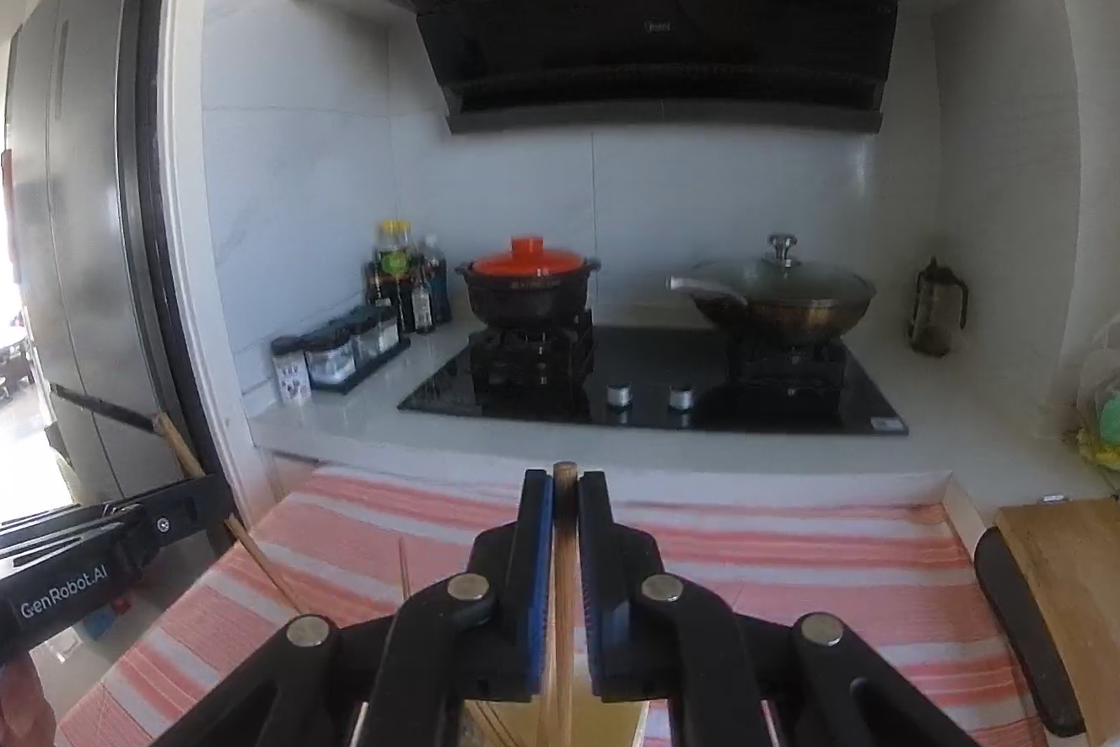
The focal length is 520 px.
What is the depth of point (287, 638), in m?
0.063
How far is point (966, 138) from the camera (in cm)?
72.5
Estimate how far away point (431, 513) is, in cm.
60.0
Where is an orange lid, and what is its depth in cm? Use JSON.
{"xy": [530, 260], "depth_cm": 84.0}
